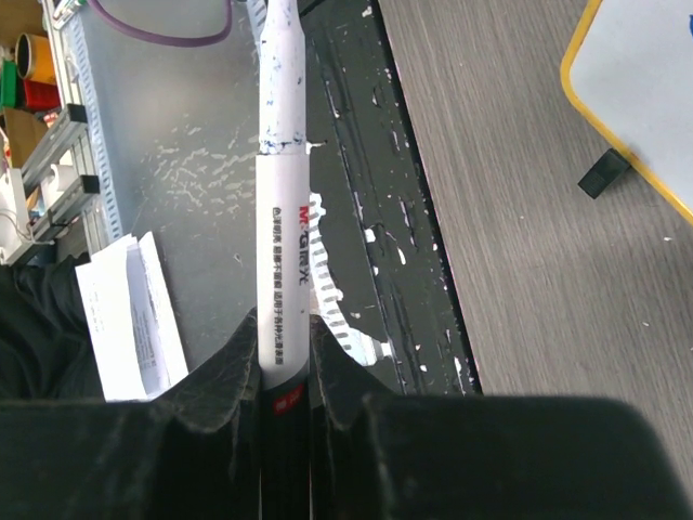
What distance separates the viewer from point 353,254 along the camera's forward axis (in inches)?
15.85

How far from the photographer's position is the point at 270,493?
9.2 cm

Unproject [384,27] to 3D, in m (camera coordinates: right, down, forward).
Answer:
(0.029, -0.182, 0.372)

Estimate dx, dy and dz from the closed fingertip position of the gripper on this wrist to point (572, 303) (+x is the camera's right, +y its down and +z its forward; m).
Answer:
(0.160, 0.008, 0.161)

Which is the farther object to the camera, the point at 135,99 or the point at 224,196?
the point at 135,99

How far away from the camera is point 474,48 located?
332 millimetres

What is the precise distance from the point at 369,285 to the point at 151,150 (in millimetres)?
369

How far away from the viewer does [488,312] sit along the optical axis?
0.341m

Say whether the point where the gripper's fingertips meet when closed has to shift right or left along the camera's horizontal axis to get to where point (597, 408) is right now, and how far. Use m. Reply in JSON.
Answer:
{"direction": "right", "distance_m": 0.038}

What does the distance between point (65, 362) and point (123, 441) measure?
3.396ft

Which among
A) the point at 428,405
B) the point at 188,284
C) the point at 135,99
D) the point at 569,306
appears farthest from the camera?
the point at 135,99

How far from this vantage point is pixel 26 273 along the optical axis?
2.961 ft

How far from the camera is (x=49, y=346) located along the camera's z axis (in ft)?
2.832

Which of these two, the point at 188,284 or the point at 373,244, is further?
the point at 188,284

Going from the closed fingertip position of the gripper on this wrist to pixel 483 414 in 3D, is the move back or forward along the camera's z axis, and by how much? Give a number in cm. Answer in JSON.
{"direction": "back", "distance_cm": 11.3}

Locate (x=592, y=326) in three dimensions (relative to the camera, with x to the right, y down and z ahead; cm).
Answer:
(15.0, 4.1, 30.2)

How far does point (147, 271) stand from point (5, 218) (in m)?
0.424

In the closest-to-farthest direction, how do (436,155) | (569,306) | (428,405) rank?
(428,405) → (569,306) → (436,155)

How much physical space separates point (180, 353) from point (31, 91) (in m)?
2.537

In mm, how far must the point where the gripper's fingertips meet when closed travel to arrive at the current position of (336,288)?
270

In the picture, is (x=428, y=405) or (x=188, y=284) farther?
(x=188, y=284)

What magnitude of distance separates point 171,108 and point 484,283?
0.423 m

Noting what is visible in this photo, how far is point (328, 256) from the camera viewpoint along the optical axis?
42.0 cm

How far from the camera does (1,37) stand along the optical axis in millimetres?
2270

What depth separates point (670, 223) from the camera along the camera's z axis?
0.276 m

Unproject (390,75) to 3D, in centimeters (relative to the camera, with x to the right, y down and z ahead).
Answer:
(3.3, -14.4, 37.2)

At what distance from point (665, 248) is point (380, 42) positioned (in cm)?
24.3
